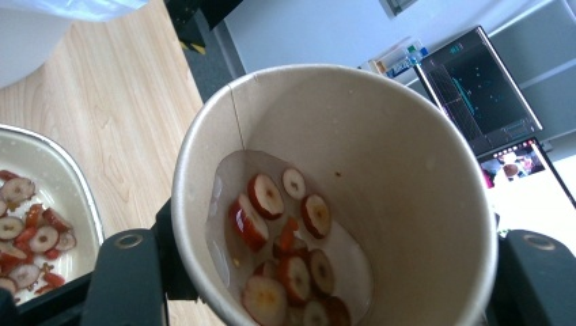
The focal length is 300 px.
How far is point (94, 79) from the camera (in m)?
0.382
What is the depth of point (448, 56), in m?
1.486
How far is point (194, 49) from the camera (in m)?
1.594
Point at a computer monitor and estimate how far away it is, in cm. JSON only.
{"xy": [470, 87], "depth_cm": 145.8}
